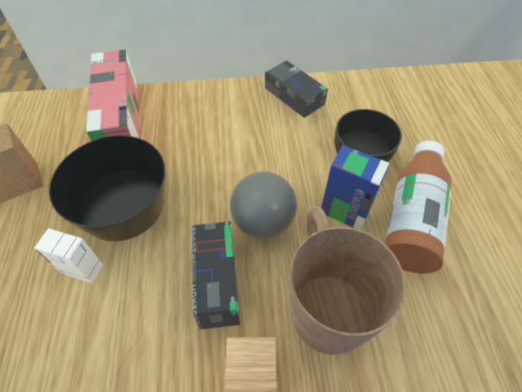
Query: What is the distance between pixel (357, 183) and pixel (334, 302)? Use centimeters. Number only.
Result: 11.0
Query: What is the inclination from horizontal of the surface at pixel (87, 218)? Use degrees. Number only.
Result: 0
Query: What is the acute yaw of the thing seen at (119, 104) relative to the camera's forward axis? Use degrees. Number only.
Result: 12
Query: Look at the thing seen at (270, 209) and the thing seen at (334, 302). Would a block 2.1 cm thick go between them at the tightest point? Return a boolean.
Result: false
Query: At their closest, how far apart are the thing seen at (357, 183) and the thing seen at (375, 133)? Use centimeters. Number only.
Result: 4.1
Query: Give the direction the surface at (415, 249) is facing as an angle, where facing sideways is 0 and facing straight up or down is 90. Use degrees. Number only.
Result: 2
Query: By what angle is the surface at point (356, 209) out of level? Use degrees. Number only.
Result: 90
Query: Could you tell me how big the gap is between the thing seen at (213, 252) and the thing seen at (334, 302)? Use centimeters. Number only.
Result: 4.3
